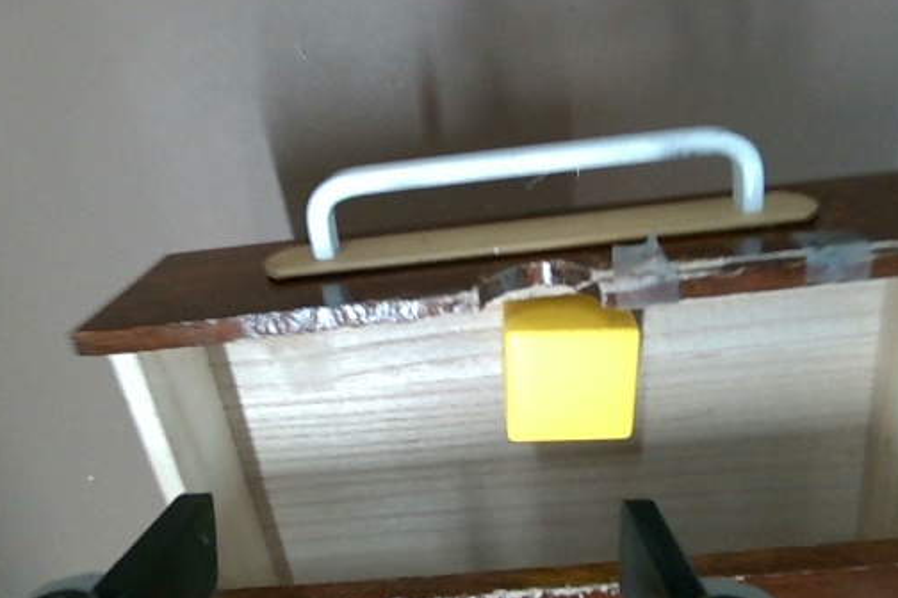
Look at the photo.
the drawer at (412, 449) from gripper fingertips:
170 millimetres
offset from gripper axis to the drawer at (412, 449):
15 millimetres left / 48 millimetres down
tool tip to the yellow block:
108 millimetres
